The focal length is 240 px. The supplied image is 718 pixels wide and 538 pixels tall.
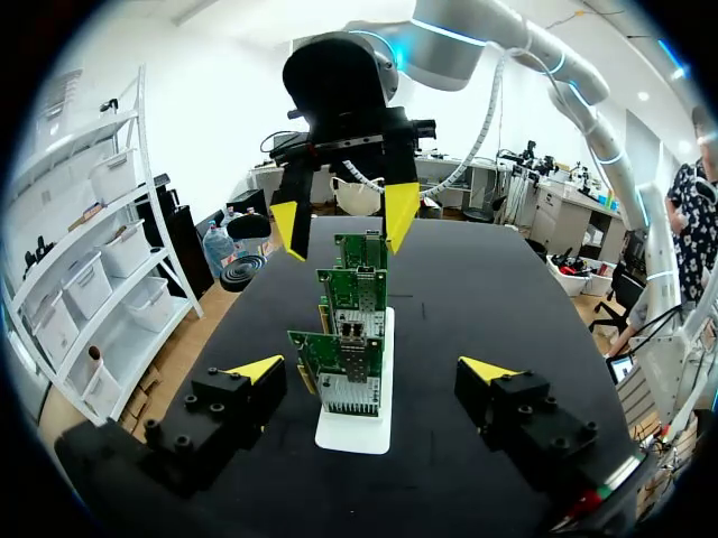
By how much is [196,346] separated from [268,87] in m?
3.19

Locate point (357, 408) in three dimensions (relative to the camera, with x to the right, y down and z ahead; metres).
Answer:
(-0.012, 0.126, 0.195)

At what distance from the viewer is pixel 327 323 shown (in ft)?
0.82

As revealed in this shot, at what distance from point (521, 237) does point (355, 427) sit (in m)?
0.68

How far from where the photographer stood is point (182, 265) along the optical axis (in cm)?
135.0

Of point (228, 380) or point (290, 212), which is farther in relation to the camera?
point (290, 212)

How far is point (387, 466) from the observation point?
0.18 m

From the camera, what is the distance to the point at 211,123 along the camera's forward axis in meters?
1.61

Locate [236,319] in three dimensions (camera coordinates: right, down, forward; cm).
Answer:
(-23.4, 8.0, 36.1)

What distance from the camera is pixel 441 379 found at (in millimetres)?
272

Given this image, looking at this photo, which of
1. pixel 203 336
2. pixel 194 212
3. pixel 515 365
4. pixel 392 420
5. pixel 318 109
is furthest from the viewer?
pixel 194 212

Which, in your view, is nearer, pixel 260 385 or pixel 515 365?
pixel 260 385

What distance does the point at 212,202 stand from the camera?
192.5cm

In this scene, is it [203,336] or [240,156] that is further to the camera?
[240,156]

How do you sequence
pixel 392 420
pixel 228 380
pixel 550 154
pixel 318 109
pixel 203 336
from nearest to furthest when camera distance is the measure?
pixel 228 380
pixel 318 109
pixel 392 420
pixel 203 336
pixel 550 154

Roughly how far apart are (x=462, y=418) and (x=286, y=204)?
0.28 m

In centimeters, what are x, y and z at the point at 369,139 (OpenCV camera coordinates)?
(0.0, -10.2, 15.9)

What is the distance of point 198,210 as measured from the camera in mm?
1751

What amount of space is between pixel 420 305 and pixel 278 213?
0.969 ft

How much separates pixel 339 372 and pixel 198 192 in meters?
2.38

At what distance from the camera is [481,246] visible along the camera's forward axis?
56.1cm

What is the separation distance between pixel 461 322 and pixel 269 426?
314 millimetres

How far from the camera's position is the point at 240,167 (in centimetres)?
223.5
